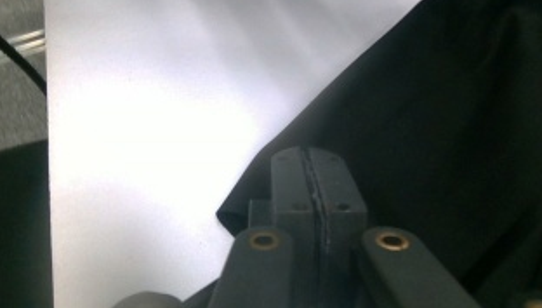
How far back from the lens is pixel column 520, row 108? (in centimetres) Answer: approx. 11.4 centimetres
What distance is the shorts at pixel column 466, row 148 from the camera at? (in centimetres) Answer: approx. 10.7 centimetres
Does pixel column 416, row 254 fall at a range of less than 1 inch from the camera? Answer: no
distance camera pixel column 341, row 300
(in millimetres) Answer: approx. 78 millimetres
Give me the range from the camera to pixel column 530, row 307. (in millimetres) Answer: approx. 54 millimetres
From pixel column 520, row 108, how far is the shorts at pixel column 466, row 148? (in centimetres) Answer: approx. 2.4 centimetres
